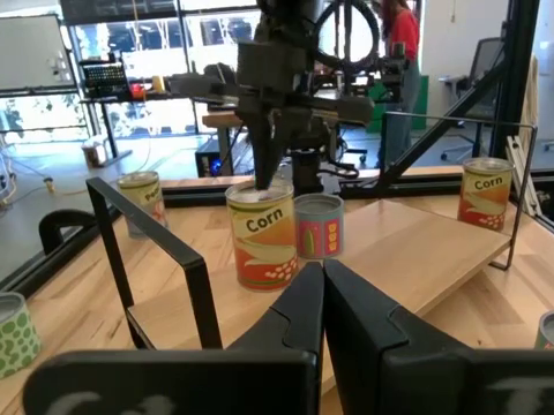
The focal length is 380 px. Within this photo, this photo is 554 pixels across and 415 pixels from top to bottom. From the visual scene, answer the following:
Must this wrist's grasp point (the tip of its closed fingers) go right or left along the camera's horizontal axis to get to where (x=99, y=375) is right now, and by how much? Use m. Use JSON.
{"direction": "left", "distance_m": 0.030}

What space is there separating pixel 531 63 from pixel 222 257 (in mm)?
589

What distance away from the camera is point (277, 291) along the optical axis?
37.9 cm

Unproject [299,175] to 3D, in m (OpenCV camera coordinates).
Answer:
(0.043, -0.061, 0.717)

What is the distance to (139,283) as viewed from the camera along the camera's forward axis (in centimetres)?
49.7

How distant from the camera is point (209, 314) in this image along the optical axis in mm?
184

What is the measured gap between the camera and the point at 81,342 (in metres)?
0.393

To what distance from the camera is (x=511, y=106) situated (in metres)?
0.611

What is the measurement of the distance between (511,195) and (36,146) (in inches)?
187.30

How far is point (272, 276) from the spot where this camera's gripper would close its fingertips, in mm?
272

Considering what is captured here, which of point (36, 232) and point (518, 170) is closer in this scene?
point (518, 170)

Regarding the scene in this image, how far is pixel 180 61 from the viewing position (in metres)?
3.678

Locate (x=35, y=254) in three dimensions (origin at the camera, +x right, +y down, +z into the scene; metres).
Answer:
(-1.536, 0.297, 2.387)

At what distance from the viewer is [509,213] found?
0.601 metres

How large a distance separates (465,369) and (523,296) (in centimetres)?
45.6

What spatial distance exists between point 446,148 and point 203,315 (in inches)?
150.84

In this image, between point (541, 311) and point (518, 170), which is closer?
point (541, 311)

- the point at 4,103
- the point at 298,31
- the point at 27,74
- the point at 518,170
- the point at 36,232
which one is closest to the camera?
the point at 298,31

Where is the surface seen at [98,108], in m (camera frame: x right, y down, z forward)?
(-1.874, -1.038, 3.960)

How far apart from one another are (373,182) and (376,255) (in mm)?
314

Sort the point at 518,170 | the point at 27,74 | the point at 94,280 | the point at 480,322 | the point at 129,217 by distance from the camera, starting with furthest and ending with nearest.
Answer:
the point at 27,74 > the point at 518,170 > the point at 94,280 > the point at 480,322 > the point at 129,217

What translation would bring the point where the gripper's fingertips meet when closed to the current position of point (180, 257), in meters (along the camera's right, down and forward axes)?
(-0.058, 0.004, 0.069)

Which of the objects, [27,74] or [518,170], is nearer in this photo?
[518,170]

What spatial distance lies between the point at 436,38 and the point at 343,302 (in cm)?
429.3

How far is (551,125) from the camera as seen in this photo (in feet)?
11.028

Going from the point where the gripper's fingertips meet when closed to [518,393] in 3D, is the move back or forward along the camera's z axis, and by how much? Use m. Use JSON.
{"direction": "back", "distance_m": 0.074}

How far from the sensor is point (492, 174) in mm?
501
